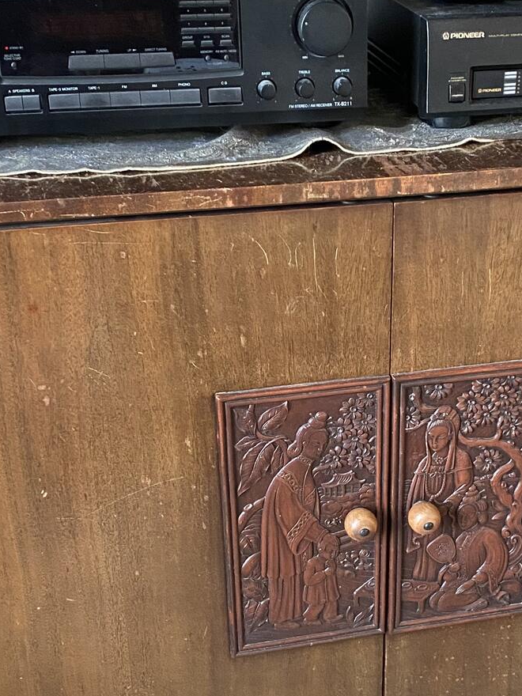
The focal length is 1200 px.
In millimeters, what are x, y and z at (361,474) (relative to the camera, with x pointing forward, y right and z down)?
(1132, 95, 119)

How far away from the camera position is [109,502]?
1.10 metres

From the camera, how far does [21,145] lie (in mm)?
1092

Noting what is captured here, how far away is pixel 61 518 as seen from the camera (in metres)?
1.10

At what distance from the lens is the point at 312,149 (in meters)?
1.08

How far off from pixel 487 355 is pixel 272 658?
37 centimetres

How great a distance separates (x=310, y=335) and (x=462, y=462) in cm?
20

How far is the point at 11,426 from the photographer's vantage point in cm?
106

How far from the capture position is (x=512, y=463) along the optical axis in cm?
115

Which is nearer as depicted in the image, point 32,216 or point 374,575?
point 32,216

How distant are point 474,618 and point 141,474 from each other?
1.26 ft

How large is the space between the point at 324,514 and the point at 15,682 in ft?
1.11

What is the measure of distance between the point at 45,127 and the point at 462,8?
38 centimetres

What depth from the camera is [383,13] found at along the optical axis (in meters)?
1.23

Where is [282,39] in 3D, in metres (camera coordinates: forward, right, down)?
(1.06, 0.02, -0.26)

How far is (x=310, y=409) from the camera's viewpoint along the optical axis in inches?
43.1

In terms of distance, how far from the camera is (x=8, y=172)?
40.3 inches

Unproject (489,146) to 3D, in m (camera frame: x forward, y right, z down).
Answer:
(1.08, 0.20, -0.18)

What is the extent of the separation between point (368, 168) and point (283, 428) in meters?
0.24
